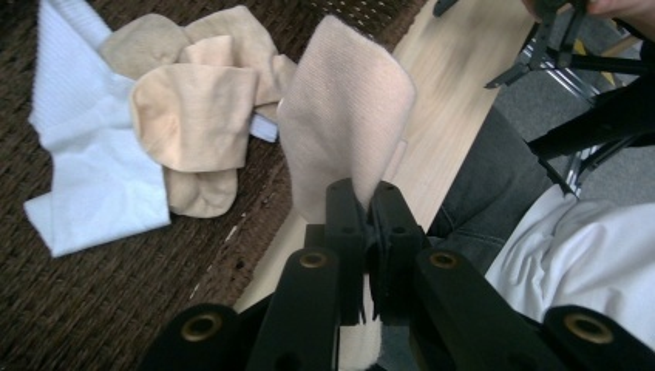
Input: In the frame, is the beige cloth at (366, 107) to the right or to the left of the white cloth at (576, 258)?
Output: left
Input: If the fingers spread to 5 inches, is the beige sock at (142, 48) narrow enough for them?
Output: yes
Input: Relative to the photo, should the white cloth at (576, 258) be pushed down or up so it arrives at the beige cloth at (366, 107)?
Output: up
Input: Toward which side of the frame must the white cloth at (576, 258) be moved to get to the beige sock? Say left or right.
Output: left
